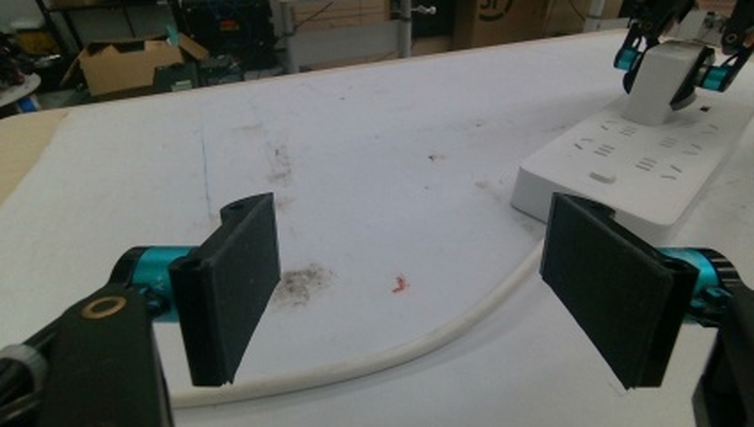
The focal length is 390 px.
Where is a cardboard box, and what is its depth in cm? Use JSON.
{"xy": [493, 22], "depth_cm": 247.3}
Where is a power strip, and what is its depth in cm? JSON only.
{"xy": [619, 162], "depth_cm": 23.8}
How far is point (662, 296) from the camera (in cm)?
6.6
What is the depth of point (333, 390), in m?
0.16
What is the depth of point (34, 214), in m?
0.26
